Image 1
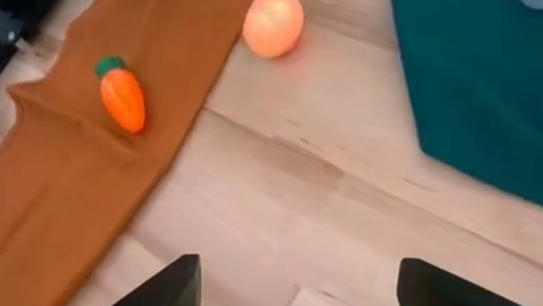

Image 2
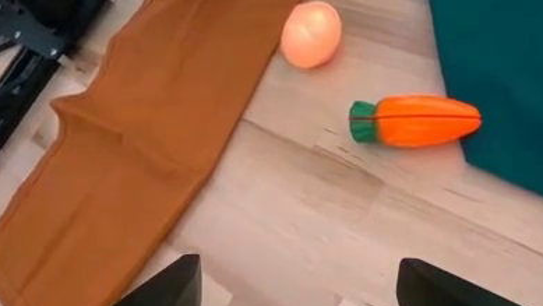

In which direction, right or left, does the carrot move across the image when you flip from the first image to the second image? right
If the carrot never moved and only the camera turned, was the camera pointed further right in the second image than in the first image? no
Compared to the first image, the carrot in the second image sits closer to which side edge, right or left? right
